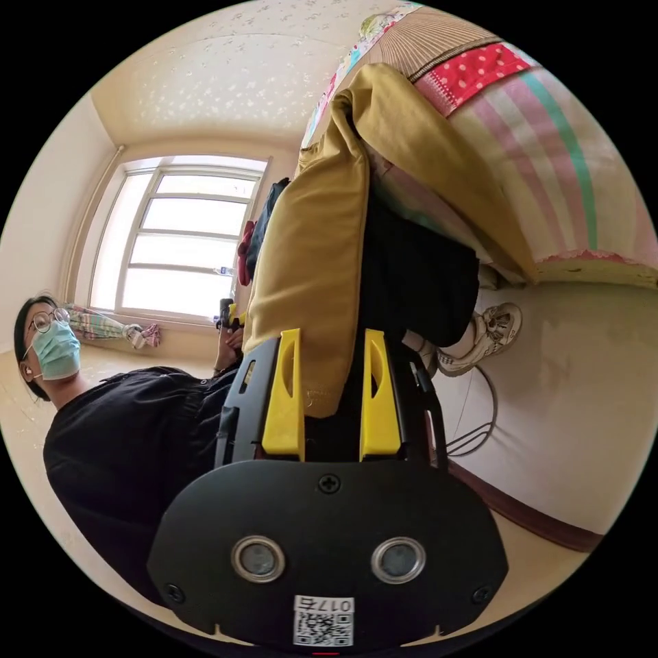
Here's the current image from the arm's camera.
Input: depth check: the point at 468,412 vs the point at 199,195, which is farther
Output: the point at 199,195
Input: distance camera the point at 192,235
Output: 1.39 m
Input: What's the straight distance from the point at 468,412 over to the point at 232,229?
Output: 2.15 m
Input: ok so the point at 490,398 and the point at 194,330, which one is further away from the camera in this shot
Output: the point at 194,330
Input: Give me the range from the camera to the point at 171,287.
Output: 1.39 m
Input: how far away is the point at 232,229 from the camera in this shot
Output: 1.54 m
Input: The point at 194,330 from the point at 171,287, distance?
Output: 0.52 m
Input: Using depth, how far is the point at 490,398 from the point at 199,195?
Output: 2.60 m
